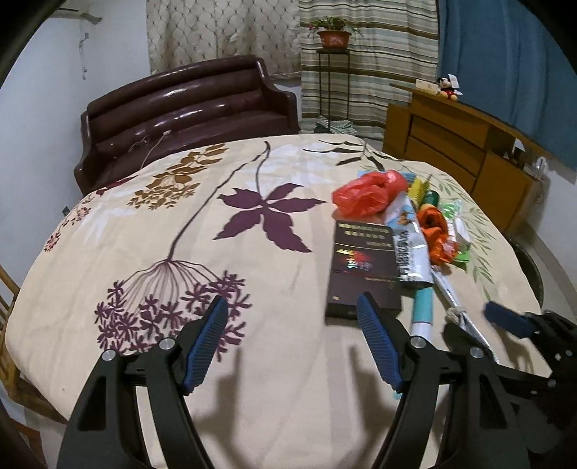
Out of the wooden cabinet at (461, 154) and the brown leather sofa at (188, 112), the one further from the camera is the brown leather sofa.
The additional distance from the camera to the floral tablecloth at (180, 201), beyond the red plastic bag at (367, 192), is 0.064 m.
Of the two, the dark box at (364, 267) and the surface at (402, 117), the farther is the surface at (402, 117).
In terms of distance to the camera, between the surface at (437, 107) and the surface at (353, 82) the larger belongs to the surface at (353, 82).
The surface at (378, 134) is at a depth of 2.015 m.
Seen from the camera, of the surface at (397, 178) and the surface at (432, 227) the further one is the surface at (397, 178).
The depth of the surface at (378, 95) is 1.716 m.
